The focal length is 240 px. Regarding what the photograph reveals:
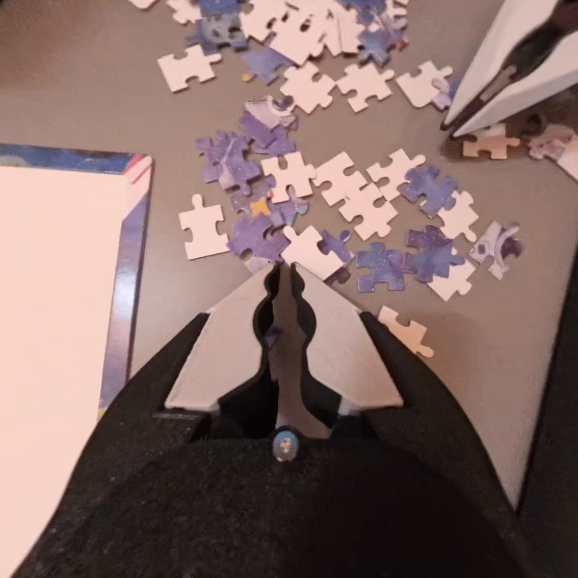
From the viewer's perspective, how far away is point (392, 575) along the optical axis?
3.7 centimetres

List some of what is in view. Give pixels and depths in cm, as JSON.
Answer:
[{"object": "grey table", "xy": [94, 78], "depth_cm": 16.5}]

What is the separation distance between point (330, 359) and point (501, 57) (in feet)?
0.572

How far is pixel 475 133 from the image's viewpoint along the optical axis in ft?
0.564

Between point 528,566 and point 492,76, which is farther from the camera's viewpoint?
point 492,76

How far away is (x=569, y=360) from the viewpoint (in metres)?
0.148

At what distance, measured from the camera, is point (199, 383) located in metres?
0.068

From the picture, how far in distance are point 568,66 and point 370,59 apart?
11.3cm

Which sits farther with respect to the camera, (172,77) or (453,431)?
(172,77)

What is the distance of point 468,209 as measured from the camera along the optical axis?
0.166 m

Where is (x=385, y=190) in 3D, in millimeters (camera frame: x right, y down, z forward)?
(65, -67, 164)

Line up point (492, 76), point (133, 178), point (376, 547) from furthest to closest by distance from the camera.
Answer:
point (133, 178)
point (492, 76)
point (376, 547)

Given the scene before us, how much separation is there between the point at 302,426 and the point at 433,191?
17.5cm

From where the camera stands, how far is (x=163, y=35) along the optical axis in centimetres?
17.1

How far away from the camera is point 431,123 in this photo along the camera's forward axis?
172mm

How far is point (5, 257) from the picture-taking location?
0.489 ft

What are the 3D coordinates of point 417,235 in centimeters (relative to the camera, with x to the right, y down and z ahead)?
(8.6, -3.6, 16.2)
